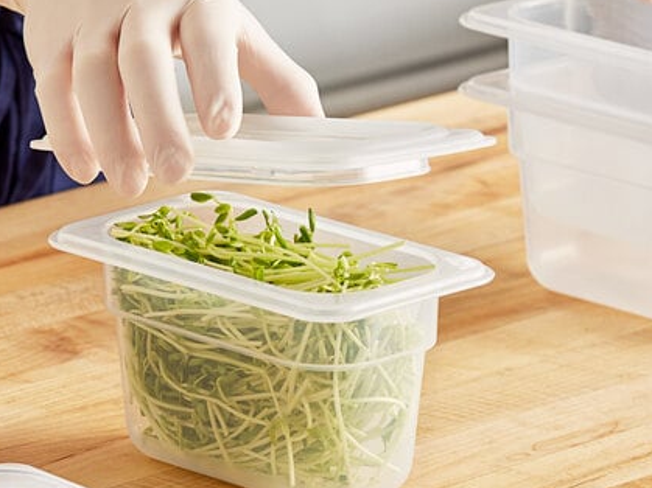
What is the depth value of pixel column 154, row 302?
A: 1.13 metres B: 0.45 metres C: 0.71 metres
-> A
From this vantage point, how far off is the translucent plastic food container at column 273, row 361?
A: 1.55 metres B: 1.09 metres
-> B
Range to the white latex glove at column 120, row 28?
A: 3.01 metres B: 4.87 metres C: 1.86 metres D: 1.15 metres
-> D
